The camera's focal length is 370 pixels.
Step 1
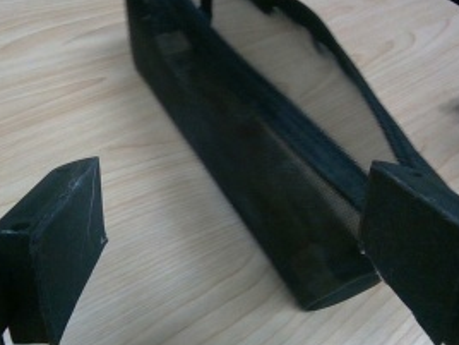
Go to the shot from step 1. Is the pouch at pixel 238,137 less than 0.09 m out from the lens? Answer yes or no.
No
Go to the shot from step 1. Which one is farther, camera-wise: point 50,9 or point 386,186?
Point 50,9
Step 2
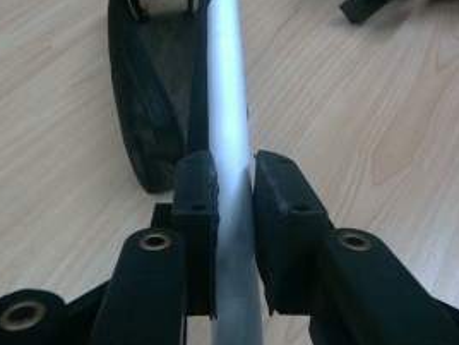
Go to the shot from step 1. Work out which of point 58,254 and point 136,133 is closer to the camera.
Point 58,254
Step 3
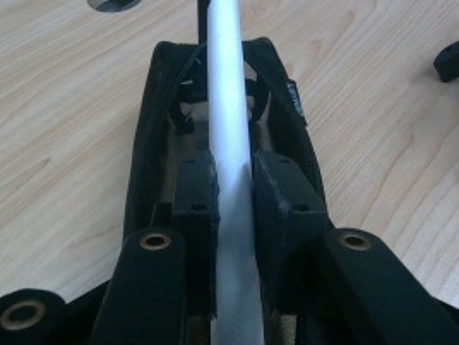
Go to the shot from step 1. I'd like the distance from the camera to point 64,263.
0.08 m
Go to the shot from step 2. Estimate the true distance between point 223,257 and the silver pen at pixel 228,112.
0.05 m
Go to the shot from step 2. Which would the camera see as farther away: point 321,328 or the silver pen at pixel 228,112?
The silver pen at pixel 228,112
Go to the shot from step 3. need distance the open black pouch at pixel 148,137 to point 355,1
0.25 m
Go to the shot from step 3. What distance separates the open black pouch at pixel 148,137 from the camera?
0.15 m
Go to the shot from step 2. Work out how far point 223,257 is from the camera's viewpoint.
0.10 m
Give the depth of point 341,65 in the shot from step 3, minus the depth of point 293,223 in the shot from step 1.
0.11 m
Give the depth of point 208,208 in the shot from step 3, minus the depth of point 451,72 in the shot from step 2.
-0.22 m
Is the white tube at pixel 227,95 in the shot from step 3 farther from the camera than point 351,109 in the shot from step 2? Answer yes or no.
No
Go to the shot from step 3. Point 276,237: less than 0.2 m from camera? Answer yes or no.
Yes
